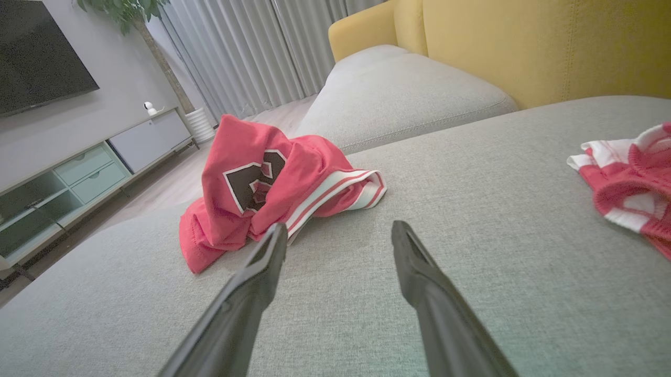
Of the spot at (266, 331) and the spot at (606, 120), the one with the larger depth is the spot at (606, 120).
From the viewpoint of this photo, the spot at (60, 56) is 192.5 cm away.
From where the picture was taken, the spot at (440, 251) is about 19.1 cm away.
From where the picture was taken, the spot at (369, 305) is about 17.5 cm away.
